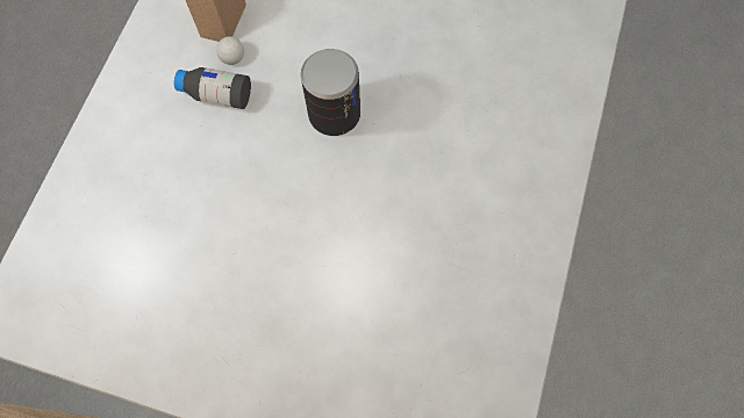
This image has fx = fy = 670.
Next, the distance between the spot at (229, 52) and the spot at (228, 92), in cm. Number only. 6.9
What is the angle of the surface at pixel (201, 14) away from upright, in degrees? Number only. 0
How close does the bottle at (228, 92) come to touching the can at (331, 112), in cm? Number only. 8.8
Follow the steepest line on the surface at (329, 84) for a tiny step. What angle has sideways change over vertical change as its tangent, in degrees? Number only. 90
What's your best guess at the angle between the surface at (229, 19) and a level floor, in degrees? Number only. 90
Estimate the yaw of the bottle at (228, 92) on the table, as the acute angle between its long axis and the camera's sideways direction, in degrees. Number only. 12
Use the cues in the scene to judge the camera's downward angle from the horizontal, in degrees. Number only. 69
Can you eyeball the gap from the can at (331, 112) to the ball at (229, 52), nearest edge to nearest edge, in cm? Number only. 11.9
